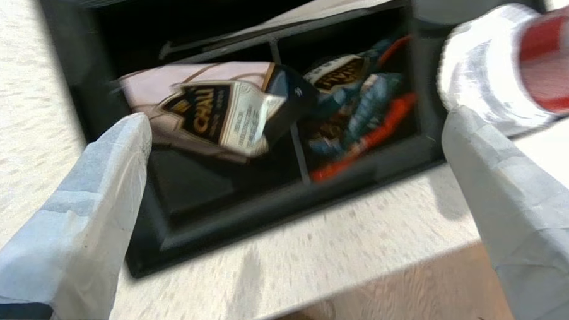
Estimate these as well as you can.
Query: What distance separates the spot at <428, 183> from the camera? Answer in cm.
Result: Somewhere near 33.6 centimetres.
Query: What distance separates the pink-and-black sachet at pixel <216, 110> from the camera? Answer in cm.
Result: Somewhere near 21.8 centimetres.
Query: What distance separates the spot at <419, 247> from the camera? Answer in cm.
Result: Somewhere near 33.3 centimetres.
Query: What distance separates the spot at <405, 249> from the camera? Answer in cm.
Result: Somewhere near 33.0 centimetres.
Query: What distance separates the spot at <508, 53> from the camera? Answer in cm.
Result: Somewhere near 26.5 centimetres.
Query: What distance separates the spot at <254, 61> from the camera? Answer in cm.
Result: Somewhere near 19.5 centimetres.
